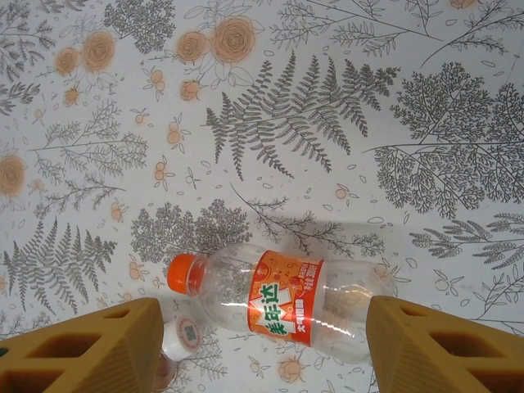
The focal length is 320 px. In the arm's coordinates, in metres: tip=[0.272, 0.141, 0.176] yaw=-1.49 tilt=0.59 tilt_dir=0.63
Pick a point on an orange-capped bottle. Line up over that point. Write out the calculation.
Orange-capped bottle: pixel (309, 302)
Going straight down, the gripper lands at: (335, 247)
Offset right in the picture ≈ -0.008 m
Offset up in the picture ≈ -0.026 m
Picture right, in the arm's axes = (cos(yaw), sin(yaw)) = (cos(-1.49), sin(-1.49)) = (0.081, -0.997)
Picture up, in the arm's axes = (-sin(yaw), cos(yaw)) = (0.997, 0.081)
Move = offset right × picture right + offset up × picture up = -0.008 × (0.081, -0.997) + (-0.026) × (0.997, 0.081) = (-0.027, 0.006) m
Target = tip + move = (0.272, 0.141) + (-0.027, 0.006) = (0.245, 0.147) m
Length of the move = √((-0.027)² + 0.006²) = 0.028 m
Lined up before moving (within 0.02 m)? 0.028 ≥ 0.02, so no
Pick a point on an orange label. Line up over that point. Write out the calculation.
Orange label: pixel (284, 280)
Going straight down, the gripper lands at: (335, 247)
Offset right in the picture ≈ -0.025 m
Offset up in the picture ≈ -0.015 m
Picture right, in the arm's axes = (cos(yaw), sin(yaw)) = (cos(-1.49), sin(-1.49)) = (0.081, -0.997)
Picture up, in the arm's axes = (-sin(yaw), cos(yaw)) = (0.997, 0.081)
Move = offset right × picture right + offset up × picture up = -0.025 × (0.081, -0.997) + (-0.015) × (0.997, 0.081) = (-0.017, 0.024) m
Target = tip + move = (0.272, 0.141) + (-0.017, 0.024) = (0.255, 0.165) m
Length of the move = √((-0.017)² + 0.024²) = 0.029 m
Lined up before moving (within 0.02 m)? 0.029 ≥ 0.02, so no
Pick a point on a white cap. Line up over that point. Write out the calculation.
White cap: pixel (181, 343)
Going straight down, the gripper lands at: (335, 247)
Offset right in the picture ≈ -0.109 m
Offset up in the picture ≈ -0.069 m
Picture right, in the arm's axes = (cos(yaw), sin(yaw)) = (cos(-1.49), sin(-1.49)) = (0.081, -0.997)
Picture up, in the arm's axes = (-sin(yaw), cos(yaw)) = (0.997, 0.081)
Move = offset right × picture right + offset up × picture up = -0.109 × (0.081, -0.997) + (-0.069) × (0.997, 0.081) = (-0.078, 0.103) m
Target = tip + move = (0.272, 0.141) + (-0.078, 0.103) = (0.194, 0.244) m
Length of the move = √((-0.078)² + 0.103²) = 0.129 m
Lined up before moving (within 0.02 m)? 0.129 ≥ 0.02, so no
